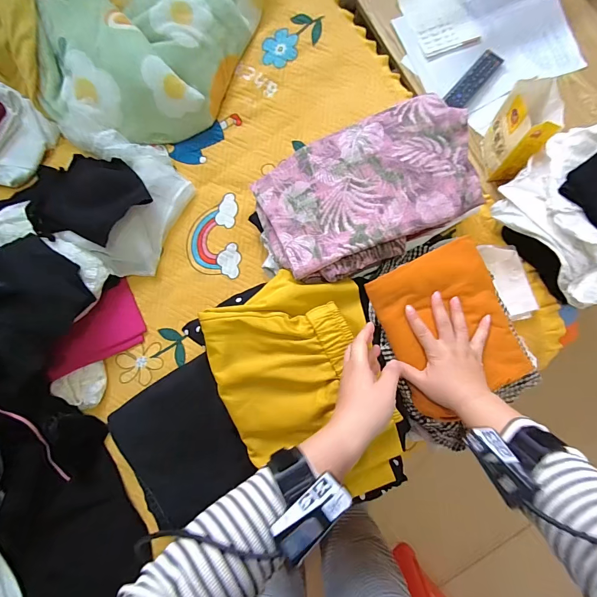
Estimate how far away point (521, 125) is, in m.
0.625
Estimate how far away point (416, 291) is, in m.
0.452
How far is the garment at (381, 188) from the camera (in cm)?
54.3
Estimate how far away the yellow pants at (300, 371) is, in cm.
48.5
